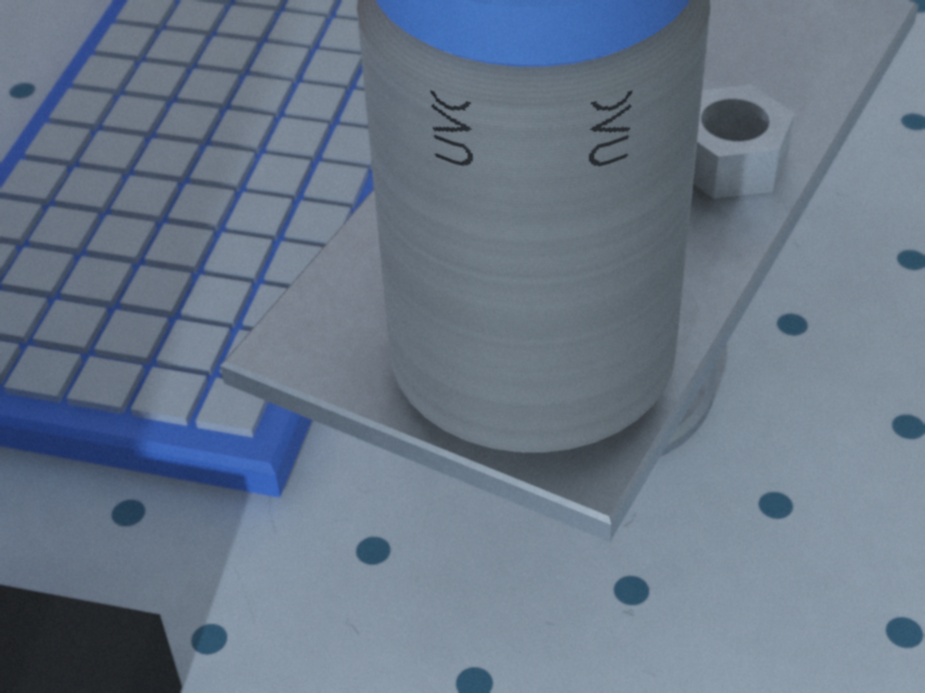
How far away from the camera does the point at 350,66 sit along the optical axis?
20.99 inches

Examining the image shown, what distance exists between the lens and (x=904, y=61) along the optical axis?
1.816ft

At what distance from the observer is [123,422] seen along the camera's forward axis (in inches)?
16.95

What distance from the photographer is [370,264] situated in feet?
1.218

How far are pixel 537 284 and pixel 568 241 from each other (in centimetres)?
1.2

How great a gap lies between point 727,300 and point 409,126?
0.115 m

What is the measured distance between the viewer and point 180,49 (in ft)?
1.782

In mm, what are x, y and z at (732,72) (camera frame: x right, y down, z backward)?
(72, -73, -417)

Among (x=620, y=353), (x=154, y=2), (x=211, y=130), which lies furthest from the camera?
(x=154, y=2)

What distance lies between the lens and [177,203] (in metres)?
0.488

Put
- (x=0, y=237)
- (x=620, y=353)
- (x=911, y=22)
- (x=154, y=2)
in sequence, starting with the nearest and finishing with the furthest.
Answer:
(x=620, y=353) < (x=911, y=22) < (x=0, y=237) < (x=154, y=2)

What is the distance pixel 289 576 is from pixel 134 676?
0.215 feet

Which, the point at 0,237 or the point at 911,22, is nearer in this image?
the point at 911,22

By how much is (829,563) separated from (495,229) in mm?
175

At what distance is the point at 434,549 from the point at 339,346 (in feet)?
0.278

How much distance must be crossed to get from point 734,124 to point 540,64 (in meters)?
0.150

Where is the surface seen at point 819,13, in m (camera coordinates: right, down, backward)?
(0.099, -0.092, -0.434)

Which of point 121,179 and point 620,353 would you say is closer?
point 620,353

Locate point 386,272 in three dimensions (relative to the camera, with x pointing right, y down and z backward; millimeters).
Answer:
(-15, -15, -314)

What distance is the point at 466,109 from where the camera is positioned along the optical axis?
0.856 feet

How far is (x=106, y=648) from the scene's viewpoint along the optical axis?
0.357 metres

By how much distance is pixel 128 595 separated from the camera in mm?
408

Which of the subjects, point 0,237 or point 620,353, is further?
point 0,237
